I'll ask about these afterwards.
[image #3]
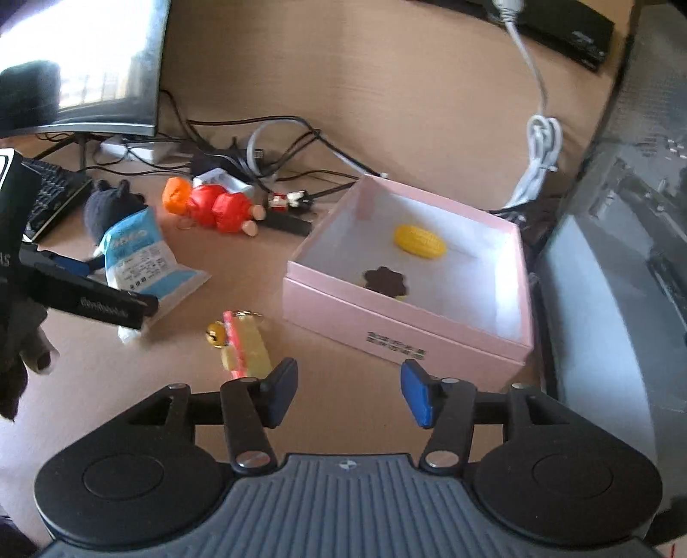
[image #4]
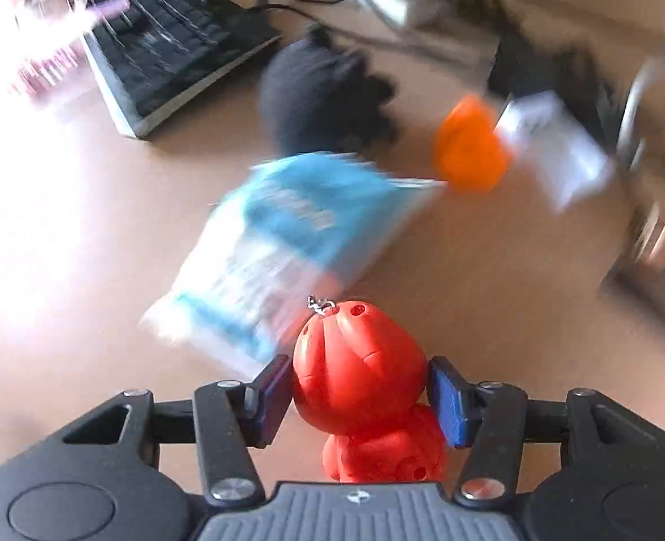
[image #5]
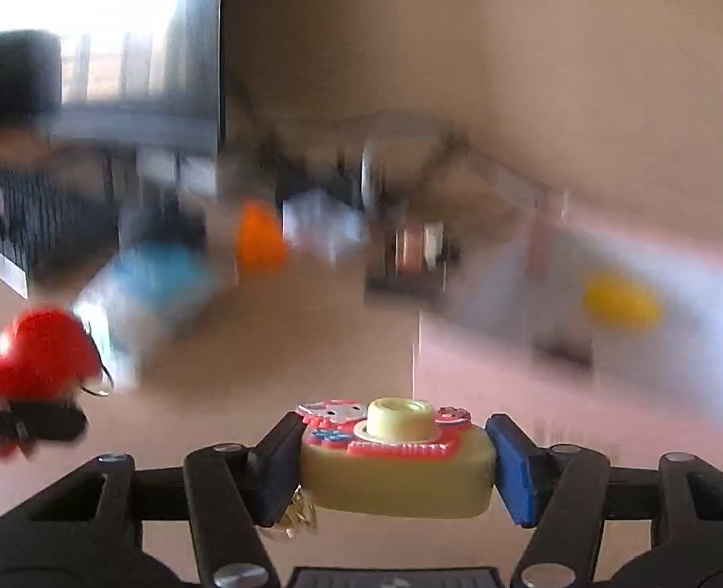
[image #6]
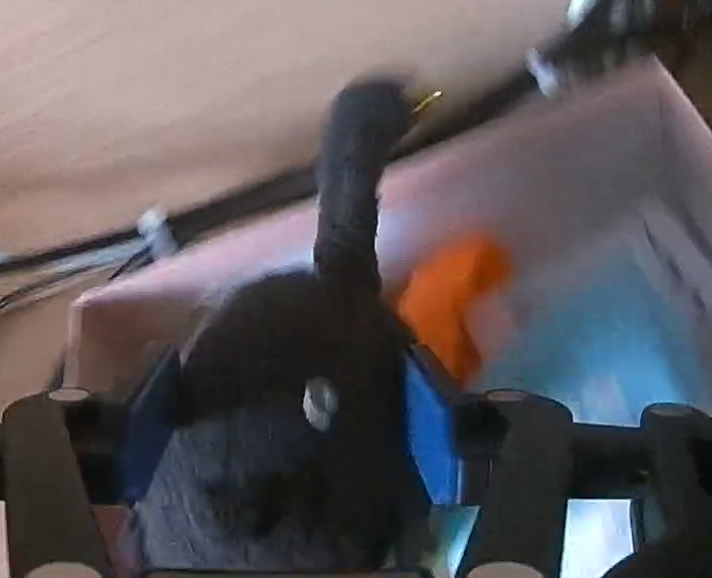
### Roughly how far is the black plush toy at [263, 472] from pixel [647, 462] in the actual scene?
6 centimetres

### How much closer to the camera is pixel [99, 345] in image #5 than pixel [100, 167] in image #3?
9 centimetres

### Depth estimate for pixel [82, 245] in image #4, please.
25 centimetres

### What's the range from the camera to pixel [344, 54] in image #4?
21 centimetres

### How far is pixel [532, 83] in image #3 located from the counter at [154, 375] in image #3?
51 centimetres

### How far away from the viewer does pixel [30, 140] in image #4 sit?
31 centimetres

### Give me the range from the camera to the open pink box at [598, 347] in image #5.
34 centimetres

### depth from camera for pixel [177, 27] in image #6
25 centimetres

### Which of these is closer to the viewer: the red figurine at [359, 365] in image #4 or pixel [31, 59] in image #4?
The red figurine at [359, 365] in image #4

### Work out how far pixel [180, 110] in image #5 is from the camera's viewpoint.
49 centimetres

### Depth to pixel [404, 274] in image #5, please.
42 centimetres

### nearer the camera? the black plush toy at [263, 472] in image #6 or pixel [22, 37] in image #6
The black plush toy at [263, 472] in image #6

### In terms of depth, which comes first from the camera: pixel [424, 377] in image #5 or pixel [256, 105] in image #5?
Pixel [424, 377] in image #5

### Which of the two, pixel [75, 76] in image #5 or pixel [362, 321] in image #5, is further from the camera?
Pixel [75, 76] in image #5

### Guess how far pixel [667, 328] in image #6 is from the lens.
20 centimetres

